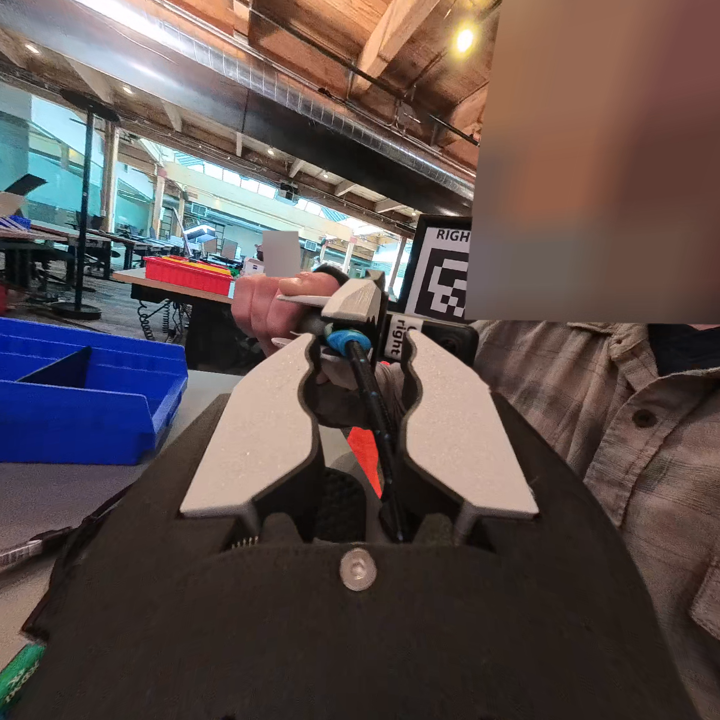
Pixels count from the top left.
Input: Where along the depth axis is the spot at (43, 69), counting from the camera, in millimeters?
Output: 4603 millimeters
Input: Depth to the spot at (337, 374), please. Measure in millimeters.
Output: 153 millimeters
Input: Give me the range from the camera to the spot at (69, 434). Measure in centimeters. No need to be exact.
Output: 33 centimeters
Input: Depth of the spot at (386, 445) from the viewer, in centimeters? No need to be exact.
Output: 10 centimeters
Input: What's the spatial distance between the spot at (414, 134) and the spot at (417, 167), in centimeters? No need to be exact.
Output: 60 centimeters
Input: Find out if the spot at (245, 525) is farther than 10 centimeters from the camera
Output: No
